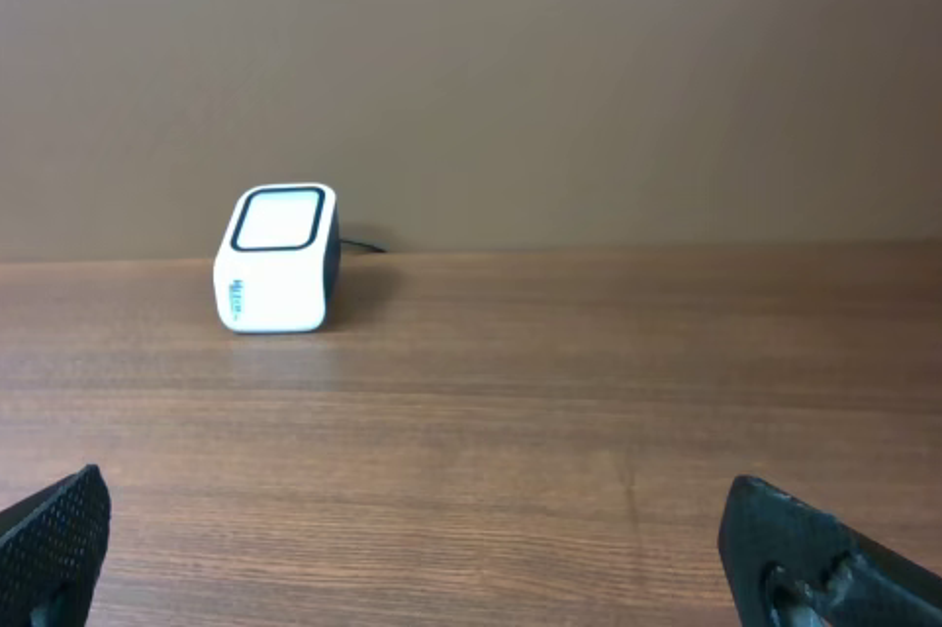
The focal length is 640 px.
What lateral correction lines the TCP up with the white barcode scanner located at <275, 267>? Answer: 112 millimetres left.
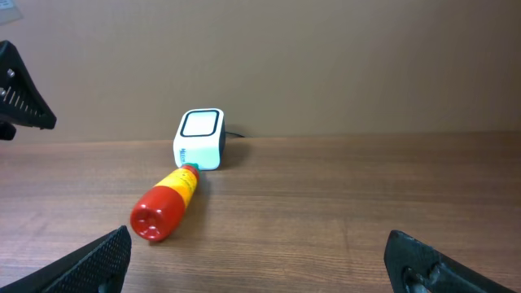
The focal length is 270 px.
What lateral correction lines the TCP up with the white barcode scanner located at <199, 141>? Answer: 112 millimetres left.
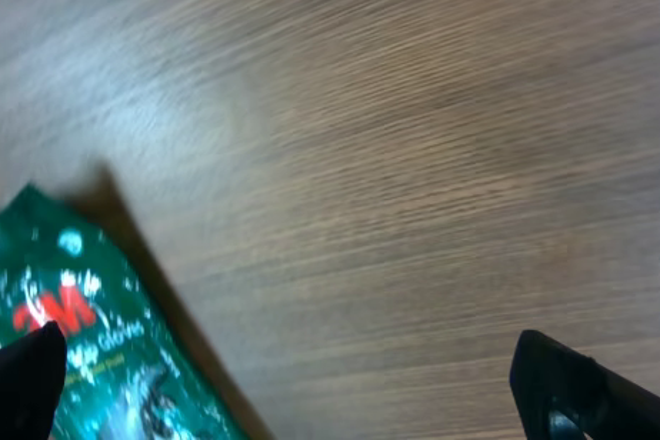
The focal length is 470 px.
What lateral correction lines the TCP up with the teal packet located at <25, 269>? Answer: 161 millimetres left.
